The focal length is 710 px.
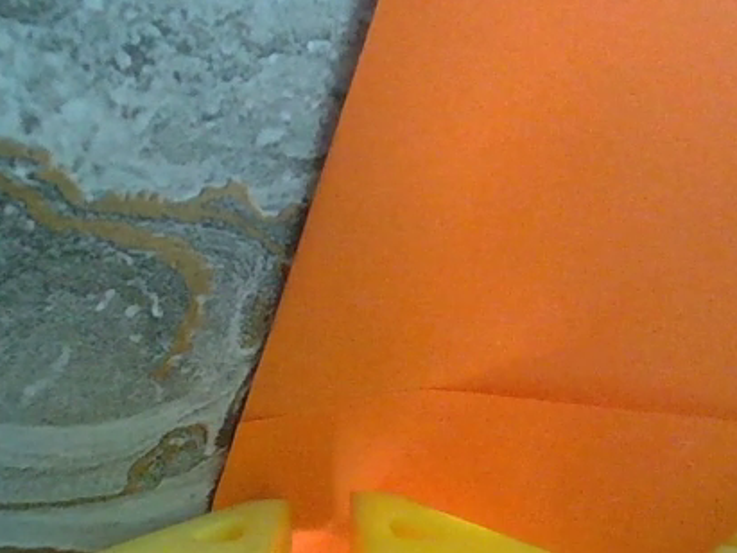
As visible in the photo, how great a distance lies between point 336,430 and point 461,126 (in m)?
0.038

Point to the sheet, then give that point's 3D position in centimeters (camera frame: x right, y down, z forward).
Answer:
(580, 158), at (2.5, -1.4, 8.6)

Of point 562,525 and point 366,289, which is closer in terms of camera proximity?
point 366,289

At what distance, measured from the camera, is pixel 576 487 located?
10.5 cm

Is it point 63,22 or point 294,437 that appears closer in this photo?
point 63,22

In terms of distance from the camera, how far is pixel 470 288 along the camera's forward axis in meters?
0.086

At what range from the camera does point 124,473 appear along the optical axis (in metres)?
0.073

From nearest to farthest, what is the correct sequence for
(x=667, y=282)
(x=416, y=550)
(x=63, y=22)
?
(x=63, y=22) → (x=416, y=550) → (x=667, y=282)

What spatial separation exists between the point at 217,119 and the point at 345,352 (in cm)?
3.2

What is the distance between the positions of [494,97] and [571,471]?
0.056 m

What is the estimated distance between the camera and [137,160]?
6.0 centimetres

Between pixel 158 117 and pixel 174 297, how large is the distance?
0.059ft

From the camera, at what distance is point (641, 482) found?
10.7cm

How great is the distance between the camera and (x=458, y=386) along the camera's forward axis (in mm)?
92

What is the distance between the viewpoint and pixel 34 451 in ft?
0.213

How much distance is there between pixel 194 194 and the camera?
65 millimetres

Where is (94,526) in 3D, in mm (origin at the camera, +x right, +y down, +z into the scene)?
(-29, 27, 73)

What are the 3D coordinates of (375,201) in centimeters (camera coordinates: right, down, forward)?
(0.1, -0.8, 7.6)
